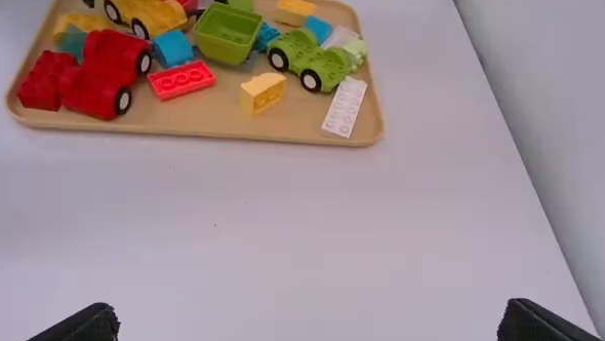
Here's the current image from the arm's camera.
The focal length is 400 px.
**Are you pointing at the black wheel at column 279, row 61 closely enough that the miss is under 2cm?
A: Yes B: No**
B

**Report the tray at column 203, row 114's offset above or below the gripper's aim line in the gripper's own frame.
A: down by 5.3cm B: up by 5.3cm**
A

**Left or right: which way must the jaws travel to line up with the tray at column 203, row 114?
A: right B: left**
B

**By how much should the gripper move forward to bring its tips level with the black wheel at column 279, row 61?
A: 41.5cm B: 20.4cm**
A

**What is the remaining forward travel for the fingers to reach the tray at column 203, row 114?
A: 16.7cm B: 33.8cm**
B

